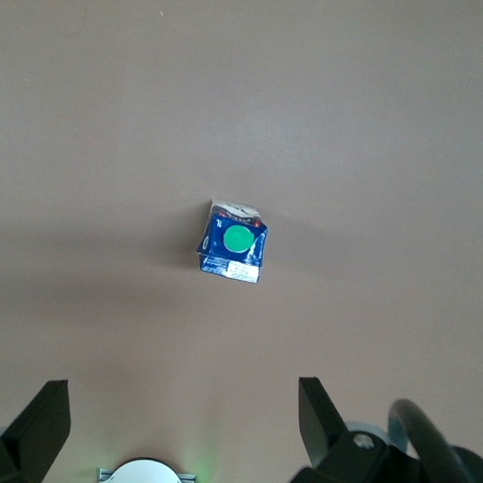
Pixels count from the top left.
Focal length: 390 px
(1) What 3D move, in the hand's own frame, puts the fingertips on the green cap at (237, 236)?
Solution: right: 4.7 centimetres; up: 3.1 centimetres; forward: 30.9 centimetres
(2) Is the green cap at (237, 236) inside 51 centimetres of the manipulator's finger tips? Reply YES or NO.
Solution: YES
